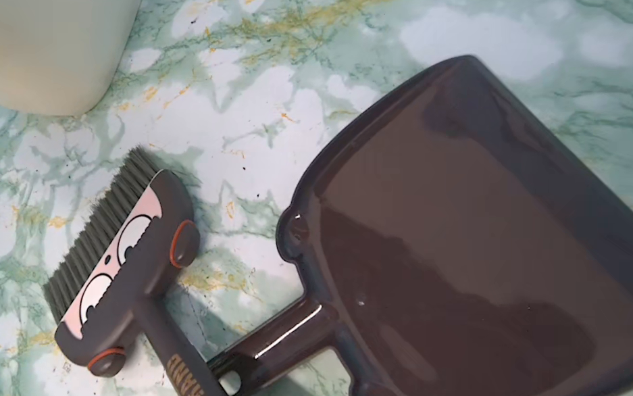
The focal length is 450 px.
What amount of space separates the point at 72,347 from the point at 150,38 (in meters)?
0.27

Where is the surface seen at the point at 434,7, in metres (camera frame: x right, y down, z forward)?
(0.068, -0.110, 0.301)

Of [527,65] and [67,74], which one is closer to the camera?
[527,65]

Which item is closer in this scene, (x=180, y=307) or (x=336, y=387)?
(x=336, y=387)

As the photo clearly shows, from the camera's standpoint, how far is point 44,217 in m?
0.39

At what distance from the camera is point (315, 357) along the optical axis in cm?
26.3

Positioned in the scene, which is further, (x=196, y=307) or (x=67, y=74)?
(x=67, y=74)

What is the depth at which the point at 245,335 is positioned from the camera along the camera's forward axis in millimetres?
266

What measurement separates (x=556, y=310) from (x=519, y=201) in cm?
5.0

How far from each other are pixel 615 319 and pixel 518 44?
0.456 ft

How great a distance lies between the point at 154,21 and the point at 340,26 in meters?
0.19

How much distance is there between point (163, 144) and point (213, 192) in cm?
7.3

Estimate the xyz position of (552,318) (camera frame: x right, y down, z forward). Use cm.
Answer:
(9.8, 4.9, 22.4)

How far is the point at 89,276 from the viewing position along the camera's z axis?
0.33 m

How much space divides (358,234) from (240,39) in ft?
0.61

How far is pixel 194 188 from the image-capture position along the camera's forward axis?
0.33 metres

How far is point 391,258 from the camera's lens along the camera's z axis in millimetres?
258

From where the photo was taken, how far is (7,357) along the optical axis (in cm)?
35.7

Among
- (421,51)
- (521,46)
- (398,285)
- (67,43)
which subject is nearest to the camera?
(398,285)

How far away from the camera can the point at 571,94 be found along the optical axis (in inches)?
10.17

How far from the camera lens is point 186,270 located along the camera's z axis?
31.4 cm

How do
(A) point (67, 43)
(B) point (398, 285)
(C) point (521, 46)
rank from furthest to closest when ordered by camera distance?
(A) point (67, 43) > (C) point (521, 46) > (B) point (398, 285)

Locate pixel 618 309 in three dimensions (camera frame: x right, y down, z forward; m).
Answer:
(0.120, 0.043, 0.217)
